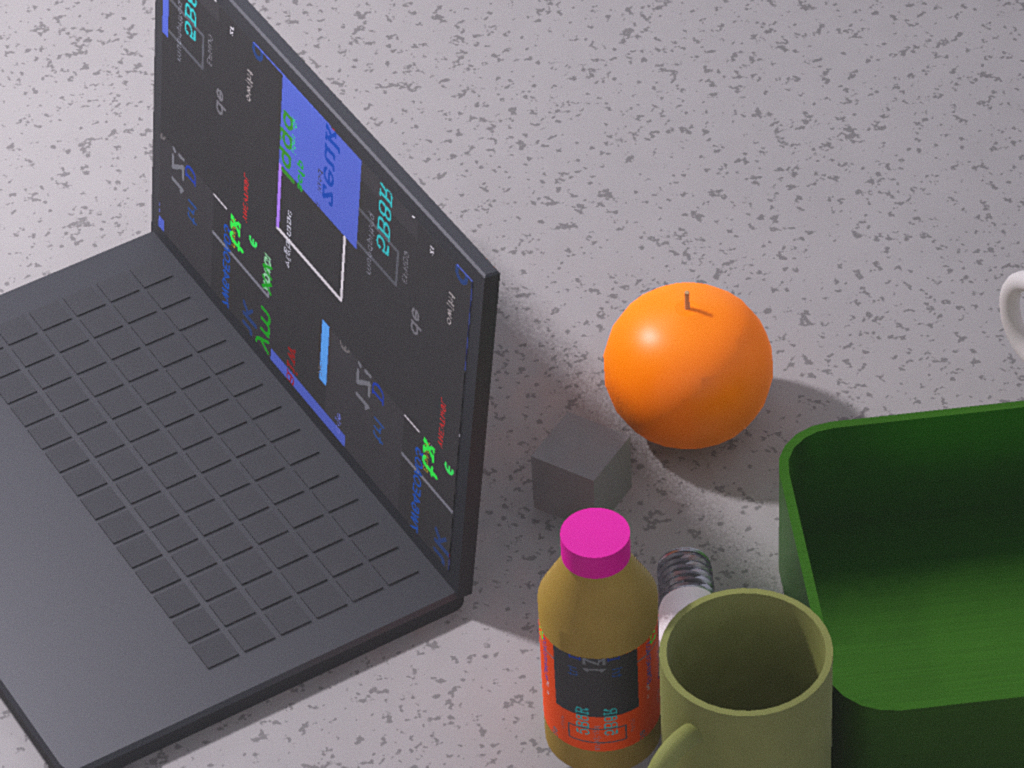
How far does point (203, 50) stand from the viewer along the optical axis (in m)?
1.933

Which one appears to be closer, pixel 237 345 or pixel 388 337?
pixel 388 337

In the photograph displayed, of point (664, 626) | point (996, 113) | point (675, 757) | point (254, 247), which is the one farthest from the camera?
point (996, 113)

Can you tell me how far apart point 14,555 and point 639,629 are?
328 millimetres

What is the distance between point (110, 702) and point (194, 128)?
308 mm

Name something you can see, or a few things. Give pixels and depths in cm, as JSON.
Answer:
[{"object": "bottle", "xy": [599, 646], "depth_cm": 173.7}]

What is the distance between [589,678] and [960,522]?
9.29 inches

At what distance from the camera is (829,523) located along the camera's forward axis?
189.7 centimetres

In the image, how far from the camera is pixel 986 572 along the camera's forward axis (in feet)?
6.133

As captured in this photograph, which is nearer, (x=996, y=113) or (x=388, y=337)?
(x=388, y=337)

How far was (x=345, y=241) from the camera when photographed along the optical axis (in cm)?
185.5

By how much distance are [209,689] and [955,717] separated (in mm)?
341

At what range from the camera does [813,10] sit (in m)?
2.183

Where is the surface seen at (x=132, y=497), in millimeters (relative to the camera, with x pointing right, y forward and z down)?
(-181, 1915, 54)

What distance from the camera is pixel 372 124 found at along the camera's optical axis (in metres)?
2.129

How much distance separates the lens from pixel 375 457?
6.218 ft

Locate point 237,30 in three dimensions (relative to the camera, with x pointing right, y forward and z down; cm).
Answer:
(-12.9, 189.2, -16.6)

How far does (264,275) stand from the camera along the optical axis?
194.7 centimetres
